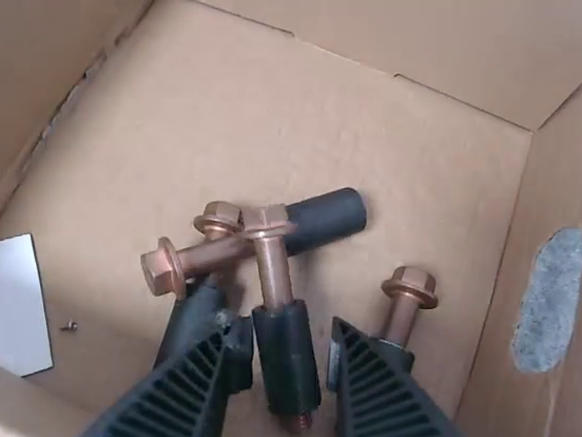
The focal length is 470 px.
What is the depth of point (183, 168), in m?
0.193
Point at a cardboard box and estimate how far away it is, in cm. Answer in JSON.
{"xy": [421, 43], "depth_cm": 19.5}
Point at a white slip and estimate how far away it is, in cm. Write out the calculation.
Position in the image: (15, 304)
Edges: (5, 240), (27, 375)
Apparent size = sqrt((27 - 5)**2 + (375 - 240)**2) = 137 px
Real size ~ 5.0 cm
Depth = focal length * real size / apparent size = 470 * 5.0 / 137 = 17.2 cm
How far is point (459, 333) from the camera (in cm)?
18.2
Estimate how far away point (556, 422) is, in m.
0.122
